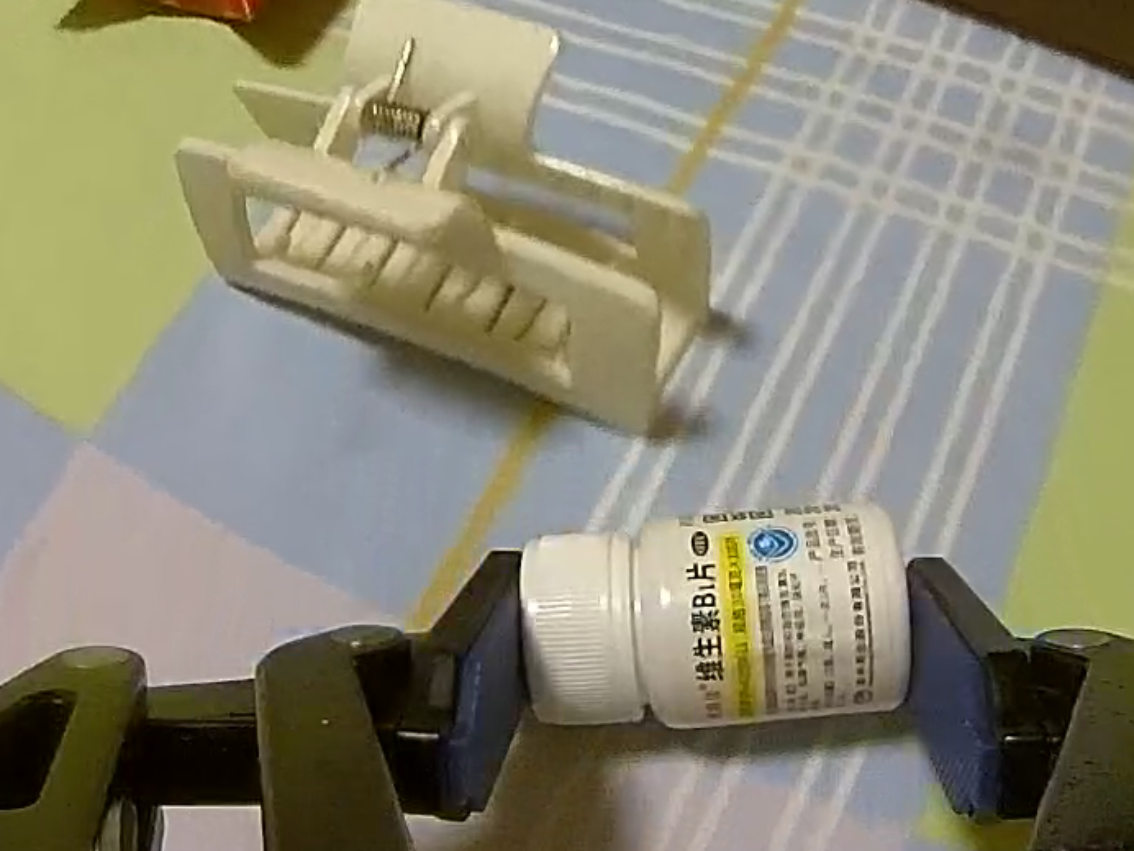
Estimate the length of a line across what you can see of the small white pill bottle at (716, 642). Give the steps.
Physical span ≈ 2.4 cm
Opposite edges: (705, 515), (724, 727)
Apparent span = √((724 - 705)² + (727 - 515)²) = 213 px
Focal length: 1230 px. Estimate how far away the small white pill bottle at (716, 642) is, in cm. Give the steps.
Depth = focal length · physical span / apparent span = 1230 · 2.4 / 213 = 13.9 cm
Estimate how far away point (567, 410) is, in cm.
18.8
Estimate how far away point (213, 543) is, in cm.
17.6
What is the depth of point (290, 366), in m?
0.194
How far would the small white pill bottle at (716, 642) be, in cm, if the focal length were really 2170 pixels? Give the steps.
Depth = focal length · physical span / apparent span = 2170 · 2.4 / 213 = 24.5 cm
